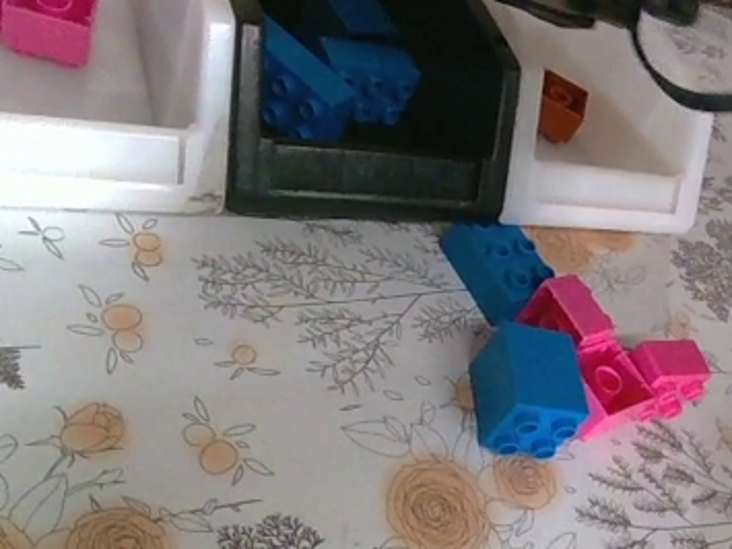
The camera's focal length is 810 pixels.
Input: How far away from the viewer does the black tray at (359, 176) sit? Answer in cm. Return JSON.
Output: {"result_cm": 32.1}
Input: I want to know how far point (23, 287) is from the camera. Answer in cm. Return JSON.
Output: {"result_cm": 28.5}
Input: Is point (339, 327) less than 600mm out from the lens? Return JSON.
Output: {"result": true}
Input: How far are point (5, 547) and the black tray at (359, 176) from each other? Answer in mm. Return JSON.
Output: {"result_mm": 175}
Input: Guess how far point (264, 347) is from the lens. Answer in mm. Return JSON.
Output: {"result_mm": 301}
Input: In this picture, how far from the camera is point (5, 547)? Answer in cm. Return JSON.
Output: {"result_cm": 22.9}
